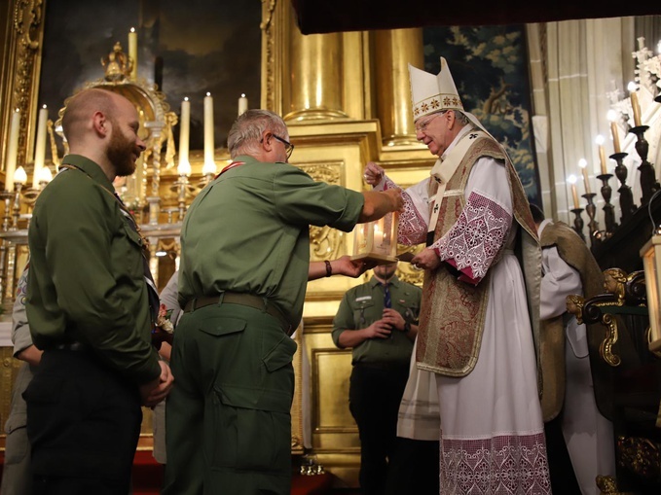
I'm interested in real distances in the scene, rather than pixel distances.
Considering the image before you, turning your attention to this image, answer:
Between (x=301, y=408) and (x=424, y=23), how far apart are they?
2.56 meters

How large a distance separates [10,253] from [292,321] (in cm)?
428

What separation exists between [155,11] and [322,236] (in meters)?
3.60

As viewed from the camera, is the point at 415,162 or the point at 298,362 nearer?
the point at 298,362

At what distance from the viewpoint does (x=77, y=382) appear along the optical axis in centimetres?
197

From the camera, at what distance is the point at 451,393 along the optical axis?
9.39ft

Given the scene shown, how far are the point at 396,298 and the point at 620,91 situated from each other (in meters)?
4.68

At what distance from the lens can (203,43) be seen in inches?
302

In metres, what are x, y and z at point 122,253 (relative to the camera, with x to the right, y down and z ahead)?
(-0.58, 0.02, 2.11)

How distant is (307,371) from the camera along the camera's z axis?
5044mm

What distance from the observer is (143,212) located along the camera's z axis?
658cm

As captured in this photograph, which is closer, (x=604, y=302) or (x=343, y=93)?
(x=604, y=302)

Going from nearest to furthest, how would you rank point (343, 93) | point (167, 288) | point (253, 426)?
point (253, 426), point (167, 288), point (343, 93)

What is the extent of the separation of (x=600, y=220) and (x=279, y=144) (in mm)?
6053

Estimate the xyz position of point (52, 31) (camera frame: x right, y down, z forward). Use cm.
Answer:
(-283, -220, 777)

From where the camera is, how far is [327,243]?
18.5ft

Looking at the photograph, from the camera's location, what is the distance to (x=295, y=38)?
657cm

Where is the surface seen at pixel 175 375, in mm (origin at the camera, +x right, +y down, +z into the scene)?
(-498, 413, 2455)

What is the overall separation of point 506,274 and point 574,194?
4148 mm

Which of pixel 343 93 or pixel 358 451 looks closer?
pixel 358 451

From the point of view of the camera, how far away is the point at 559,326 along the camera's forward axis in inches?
151

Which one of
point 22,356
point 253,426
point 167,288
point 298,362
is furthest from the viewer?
point 298,362

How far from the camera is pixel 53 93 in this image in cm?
754
